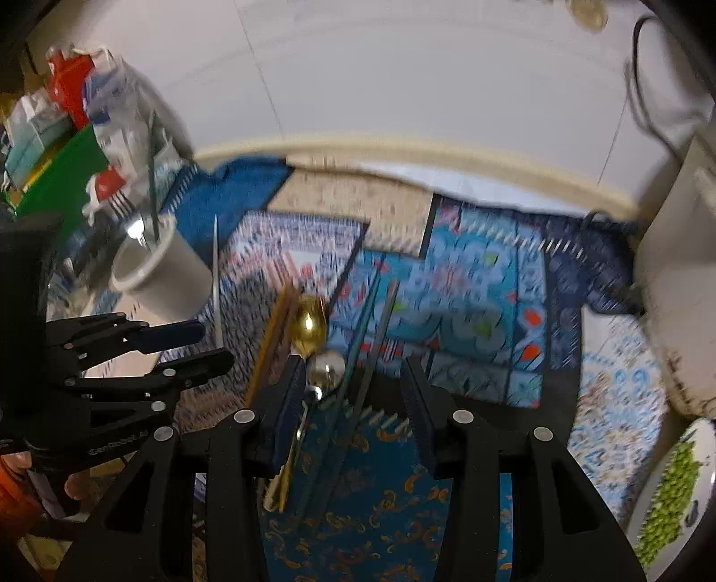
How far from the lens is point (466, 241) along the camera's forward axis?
0.260m

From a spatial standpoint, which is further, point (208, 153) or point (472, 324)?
point (208, 153)

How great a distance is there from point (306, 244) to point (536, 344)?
25.1 cm

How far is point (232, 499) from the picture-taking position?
45mm

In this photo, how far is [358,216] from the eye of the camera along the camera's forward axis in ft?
0.999

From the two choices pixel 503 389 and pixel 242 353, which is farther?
pixel 242 353

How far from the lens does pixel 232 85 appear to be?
0.940ft

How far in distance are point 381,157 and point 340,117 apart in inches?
3.07

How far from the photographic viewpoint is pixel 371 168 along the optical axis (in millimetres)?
314

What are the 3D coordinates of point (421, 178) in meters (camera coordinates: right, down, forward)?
(0.085, -0.141, 0.301)

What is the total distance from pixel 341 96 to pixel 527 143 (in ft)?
0.758

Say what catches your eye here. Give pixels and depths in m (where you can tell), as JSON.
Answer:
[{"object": "white cup", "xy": [170, 273], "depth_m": 0.223}, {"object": "gold spoon", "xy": [308, 326], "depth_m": 0.229}, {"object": "white rice cooker", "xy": [671, 269]}, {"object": "green board", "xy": [57, 178]}, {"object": "thin white stick", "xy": [216, 285], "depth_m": 0.289}, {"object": "silver spoon", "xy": [328, 370], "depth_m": 0.220}]

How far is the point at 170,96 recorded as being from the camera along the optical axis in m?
0.313

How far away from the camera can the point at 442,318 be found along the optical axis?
8.84 inches

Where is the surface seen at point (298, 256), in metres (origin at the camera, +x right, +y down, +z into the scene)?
(-0.055, -0.043, 0.290)

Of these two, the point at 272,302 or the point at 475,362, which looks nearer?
the point at 475,362

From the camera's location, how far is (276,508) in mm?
164

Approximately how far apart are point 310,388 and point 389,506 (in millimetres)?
114
